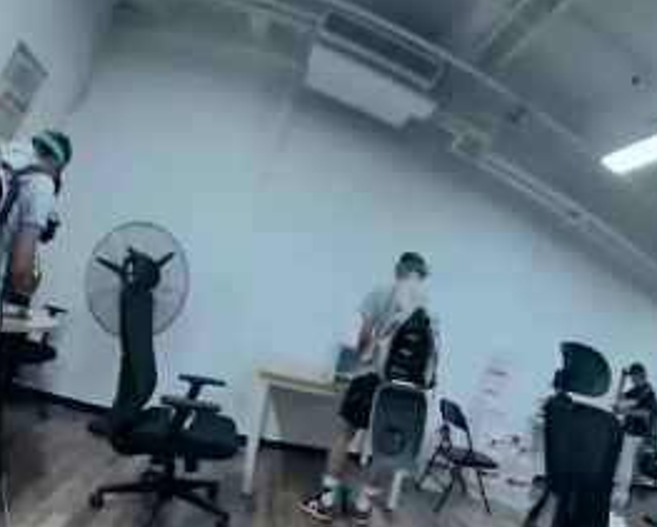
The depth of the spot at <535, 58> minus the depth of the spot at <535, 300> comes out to -0.6 metres.
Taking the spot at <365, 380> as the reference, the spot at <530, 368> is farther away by 1.3 metres.
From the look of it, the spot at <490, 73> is 3.0 metres from the camera.
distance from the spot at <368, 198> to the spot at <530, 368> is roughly 2.2 metres
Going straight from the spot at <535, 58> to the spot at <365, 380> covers 2.8 metres.
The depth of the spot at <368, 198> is 3.4 metres.
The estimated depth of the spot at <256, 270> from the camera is 3.2 metres.
